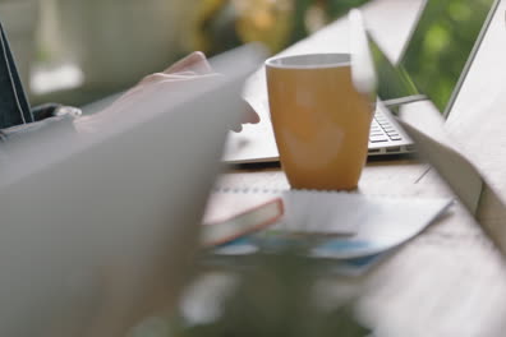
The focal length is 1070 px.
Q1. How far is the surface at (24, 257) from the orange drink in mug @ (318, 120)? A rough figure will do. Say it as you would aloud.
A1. Three hundred ninety-two millimetres

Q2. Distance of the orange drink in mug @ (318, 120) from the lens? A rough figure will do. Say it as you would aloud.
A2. Eight hundred forty-seven millimetres

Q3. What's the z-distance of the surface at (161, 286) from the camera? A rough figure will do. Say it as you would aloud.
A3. Five hundred thirty-two millimetres

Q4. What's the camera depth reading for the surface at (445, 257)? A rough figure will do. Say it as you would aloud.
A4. Seven hundred thirty-three millimetres

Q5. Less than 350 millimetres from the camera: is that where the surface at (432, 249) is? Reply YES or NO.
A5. NO

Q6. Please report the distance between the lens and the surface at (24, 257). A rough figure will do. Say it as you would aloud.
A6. Five hundred five millimetres

